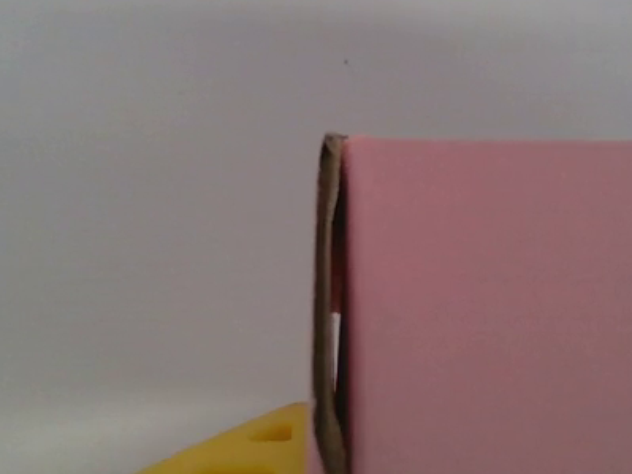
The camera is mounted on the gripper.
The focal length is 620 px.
Compare the depth of the spot at <596, 113> and the spot at <322, 46>; which is closer to the camera? Tell me briefly.

Going with the spot at <322, 46>.

Depth to the spot at <103, 137>, please. Tell me briefly.

Somewhere near 9.0 inches.

i need the depth for the spot at <591, 238>
Answer in a sentence.

I'd estimate 2.4 inches.

